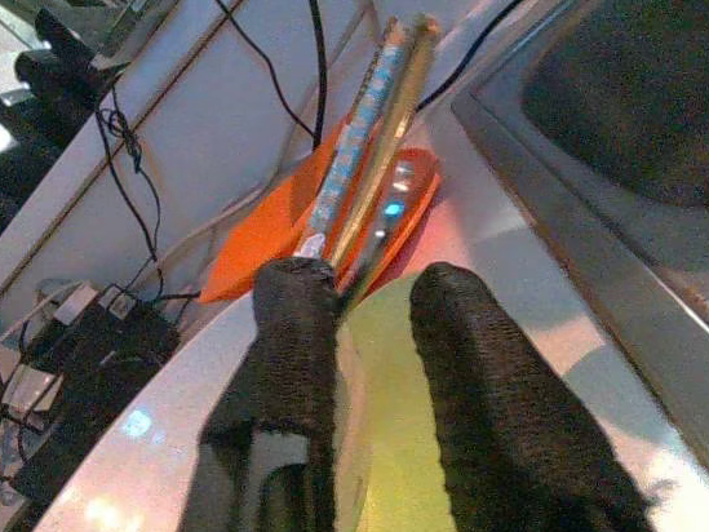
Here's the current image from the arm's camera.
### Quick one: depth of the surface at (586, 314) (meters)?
Around 0.177 m.

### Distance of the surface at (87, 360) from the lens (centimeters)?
Around 53.0 cm.

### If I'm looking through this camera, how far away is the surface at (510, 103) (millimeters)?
Around 371 mm.

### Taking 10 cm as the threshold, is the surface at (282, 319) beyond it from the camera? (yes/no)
No.

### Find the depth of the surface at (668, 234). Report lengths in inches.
Around 6.7 in.

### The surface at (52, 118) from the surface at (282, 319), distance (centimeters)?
Around 63.6 cm.

